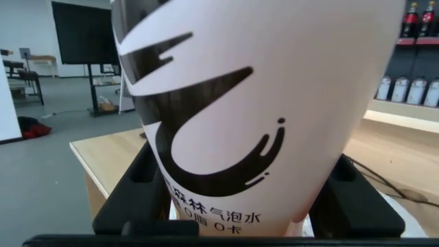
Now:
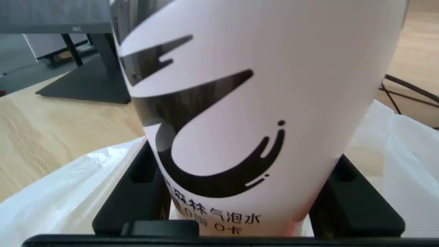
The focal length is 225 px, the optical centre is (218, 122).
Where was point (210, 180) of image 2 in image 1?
on the gripper
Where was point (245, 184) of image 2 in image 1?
on the gripper
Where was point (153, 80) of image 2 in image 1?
on the gripper
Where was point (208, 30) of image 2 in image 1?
moved
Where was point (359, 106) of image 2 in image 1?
on the gripper
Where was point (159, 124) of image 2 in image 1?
on the gripper
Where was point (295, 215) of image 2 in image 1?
on the gripper
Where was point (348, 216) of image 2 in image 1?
on the gripper
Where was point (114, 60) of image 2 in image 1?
hidden
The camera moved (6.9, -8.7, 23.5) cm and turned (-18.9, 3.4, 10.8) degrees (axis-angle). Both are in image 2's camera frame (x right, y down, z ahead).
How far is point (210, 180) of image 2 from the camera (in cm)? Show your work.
Match in image 1: it moves with the camera, so can't triangulate
Depth by eye ≈ 6.4 cm
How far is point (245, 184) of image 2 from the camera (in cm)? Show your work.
Match in image 1: it moves with the camera, so can't triangulate
Depth by eye ≈ 6.3 cm
